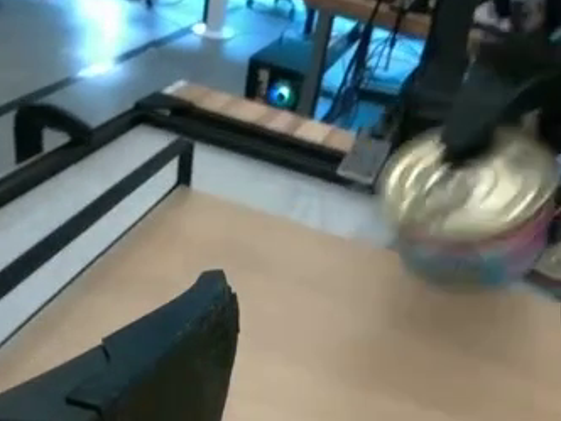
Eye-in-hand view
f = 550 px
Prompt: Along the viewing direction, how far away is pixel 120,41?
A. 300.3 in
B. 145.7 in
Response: B

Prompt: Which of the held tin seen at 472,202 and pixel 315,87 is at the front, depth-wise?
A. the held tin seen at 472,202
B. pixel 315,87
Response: A

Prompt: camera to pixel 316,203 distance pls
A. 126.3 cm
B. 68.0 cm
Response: B

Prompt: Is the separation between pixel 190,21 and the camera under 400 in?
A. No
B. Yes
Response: B

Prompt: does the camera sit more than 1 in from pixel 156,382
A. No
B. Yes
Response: B

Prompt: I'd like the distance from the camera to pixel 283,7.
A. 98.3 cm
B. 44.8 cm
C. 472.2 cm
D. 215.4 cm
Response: C

